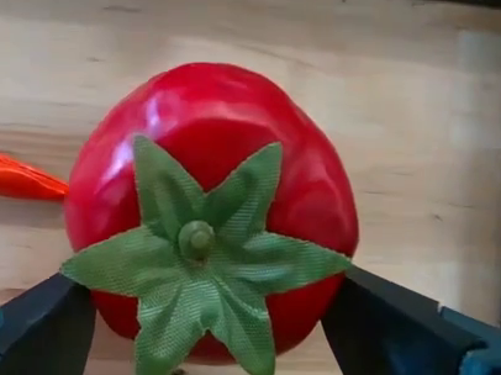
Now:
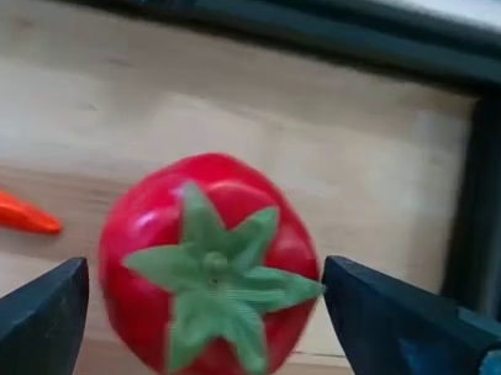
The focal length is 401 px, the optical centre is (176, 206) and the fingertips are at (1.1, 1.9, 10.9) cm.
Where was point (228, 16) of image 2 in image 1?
out of view
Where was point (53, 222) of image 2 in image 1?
[63, 186]
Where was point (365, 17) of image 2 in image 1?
out of view
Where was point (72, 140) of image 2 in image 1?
[76, 95]
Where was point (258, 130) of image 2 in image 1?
[283, 68]
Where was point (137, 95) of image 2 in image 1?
[142, 40]
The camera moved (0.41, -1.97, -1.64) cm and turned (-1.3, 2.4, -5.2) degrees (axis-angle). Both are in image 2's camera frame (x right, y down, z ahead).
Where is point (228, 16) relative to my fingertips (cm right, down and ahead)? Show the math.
Same point in image 1: out of view, so can't triangulate
Depth ≈ 14.5 cm
Right of the camera = (x - centre x) * depth / focal length = (228 - 176) * 14.5 / 401 = 1.9 cm
Down from the camera = (y - centre y) * depth / focal length = (16 - 206) * 14.5 / 401 = -6.9 cm
From the fingertips = (right, down, depth) - fingertips = (1.9, -6.9, 14.5) - (1.1, 1.9, 10.9) = (0.8, -8.8, 3.6) cm
Is that point where the fingertips would close? no
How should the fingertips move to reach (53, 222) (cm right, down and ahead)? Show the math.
Same point in image 1: (63, 186)
Lens distortion: small
Without the rotation = (63, 186) rotated by (1.3, -2.4, 5.2) degrees = (47, 165)
Disparity in y = 165 - 222 = -57 px
Pixels from centre = 165 - 206 = -41 px
Depth = (focal length * move down - pixels from centre * move ahead) / disparity = (401 * (-1.97) - (-41) * (-1.64)) / (-57) = (-789.97 - 67.24) / (-57) = -857.21 / (-57) = 15.0 cm
Right of the camera = (x - centre x) * depth / focal length = (53 - 176) * 15.0 / 401 = -4.6 cm
Down from the camera = (y - centre y) * depth / focal length = (222 - 206) * 15.0 / 401 = 0.6 cm
From the fingertips = (right, down, depth) - fingertips = (-4.6, 0.6, 15.0) - (1.1, 1.9, 10.9) = (-5.7, -1.3, 4.1) cm
Is that point where the fingertips would close? no
